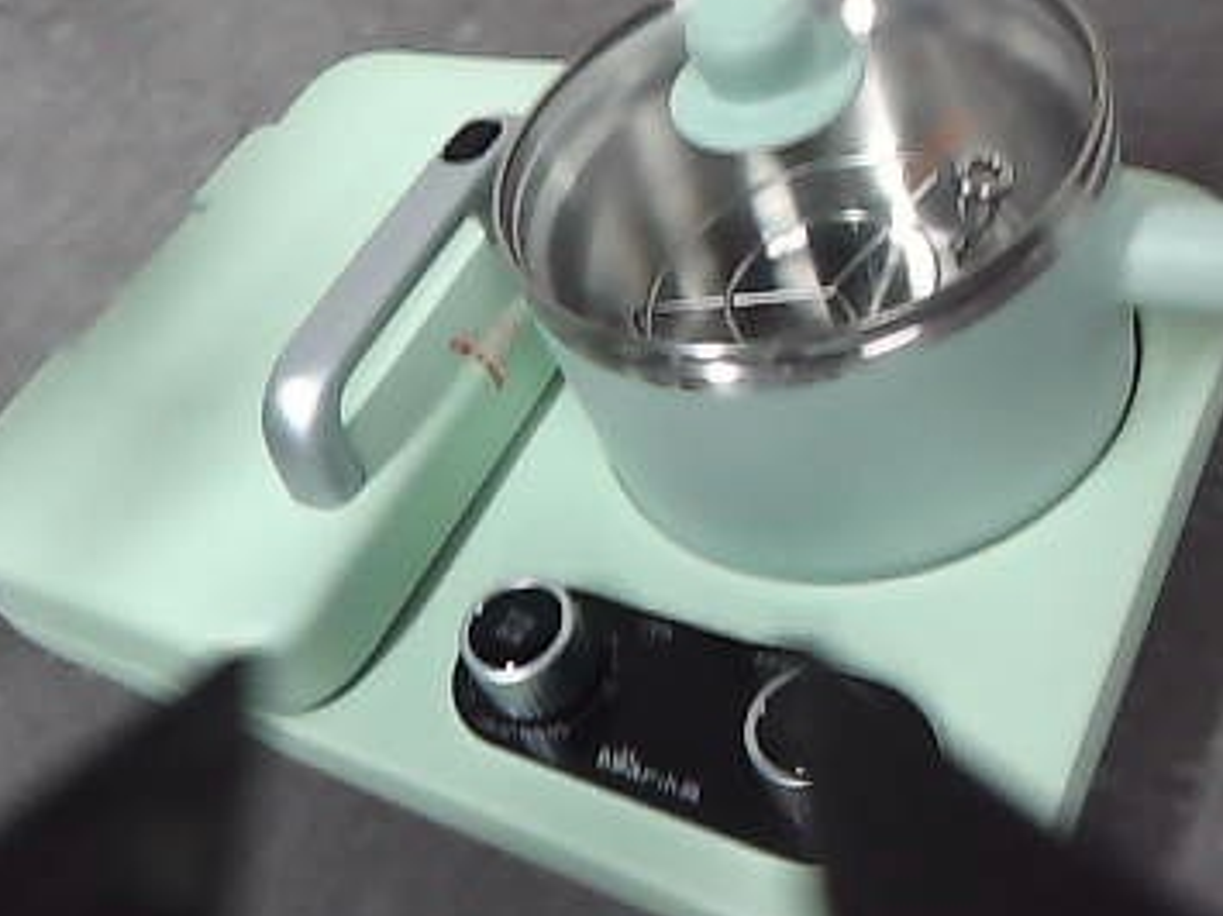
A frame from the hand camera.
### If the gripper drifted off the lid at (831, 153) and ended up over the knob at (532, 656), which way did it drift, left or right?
Left.

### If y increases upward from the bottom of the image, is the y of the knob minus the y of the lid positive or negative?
Negative.

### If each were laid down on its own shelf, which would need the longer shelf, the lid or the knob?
The lid.

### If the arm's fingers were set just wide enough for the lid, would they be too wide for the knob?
Yes.

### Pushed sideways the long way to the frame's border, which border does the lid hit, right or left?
Left.

